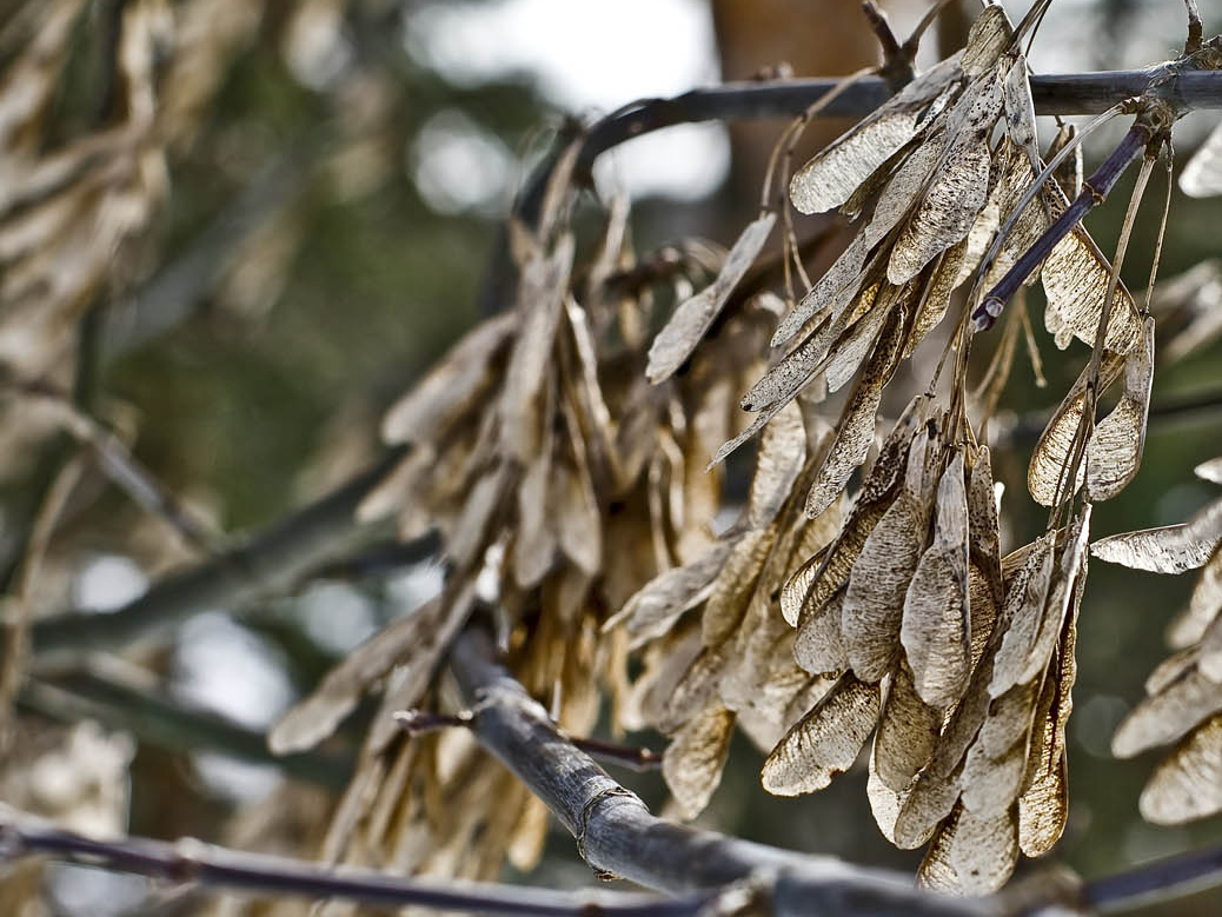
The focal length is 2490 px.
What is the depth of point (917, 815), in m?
0.410
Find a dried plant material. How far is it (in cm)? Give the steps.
Location: (1123, 429)
Endpoints: (1101, 498), (1151, 326)
Apparent span = √((1151 − 1101)² + (498 − 326)²) = 179 px
Actual span ≈ 3.0 cm
Depth = focal length × actual span ÷ apparent span = 2490 × 3.0 ÷ 179 = 41.7 cm
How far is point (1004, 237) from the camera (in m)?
0.416
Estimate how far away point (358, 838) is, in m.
0.543
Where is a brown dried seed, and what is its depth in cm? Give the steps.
Location: (706, 301)
Endpoints: (649, 379), (772, 213)
Apparent span = √((772 − 649)² + (379 − 213)²) = 207 px
Actual span ≈ 3.8 cm
Depth = focal length × actual span ÷ apparent span = 2490 × 3.8 ÷ 207 = 45.7 cm
